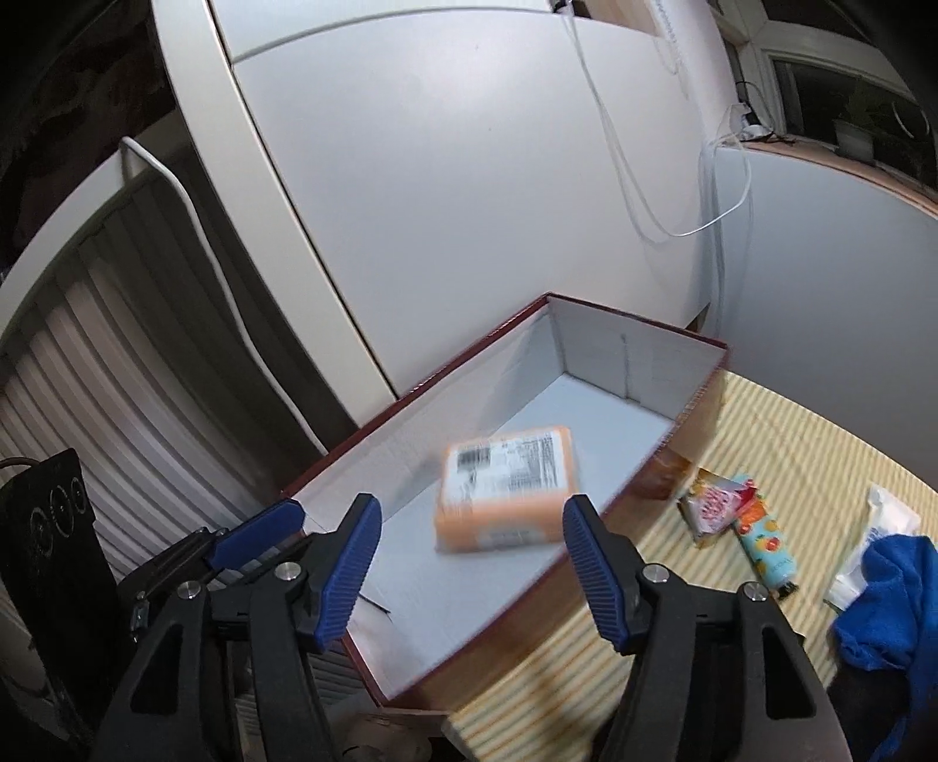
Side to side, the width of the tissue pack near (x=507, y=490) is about 10cm.
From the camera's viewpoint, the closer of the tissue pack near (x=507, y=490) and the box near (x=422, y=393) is the tissue pack.
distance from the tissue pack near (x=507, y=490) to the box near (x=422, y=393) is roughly 10cm
